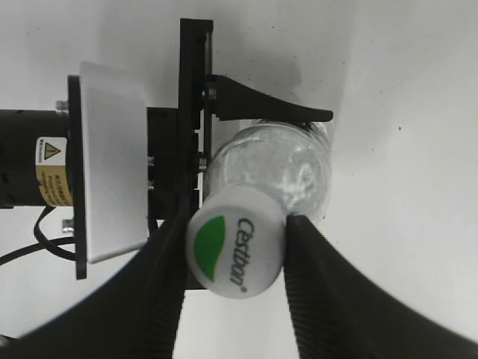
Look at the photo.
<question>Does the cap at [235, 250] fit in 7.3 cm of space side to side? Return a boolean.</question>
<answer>True</answer>
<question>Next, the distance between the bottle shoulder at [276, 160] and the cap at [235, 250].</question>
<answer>7 cm.</answer>
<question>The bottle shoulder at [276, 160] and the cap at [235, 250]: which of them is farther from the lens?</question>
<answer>The bottle shoulder.</answer>
